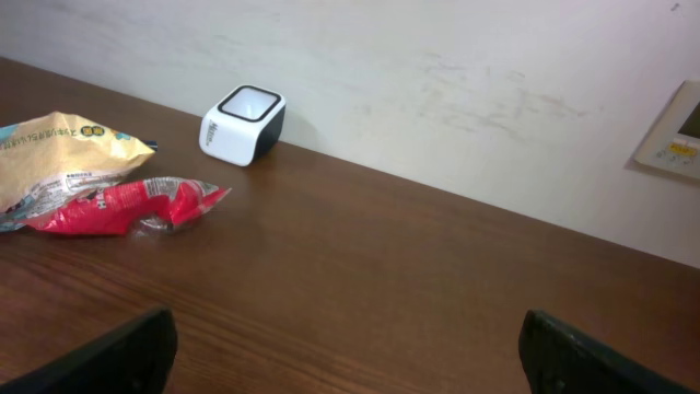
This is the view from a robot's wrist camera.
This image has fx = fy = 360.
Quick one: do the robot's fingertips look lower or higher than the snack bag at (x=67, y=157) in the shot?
lower

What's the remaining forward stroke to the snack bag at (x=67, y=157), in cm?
about 26.8 centimeters

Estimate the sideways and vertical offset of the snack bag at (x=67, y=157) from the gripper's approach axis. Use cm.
28.7 centimeters left, 4.2 centimeters down

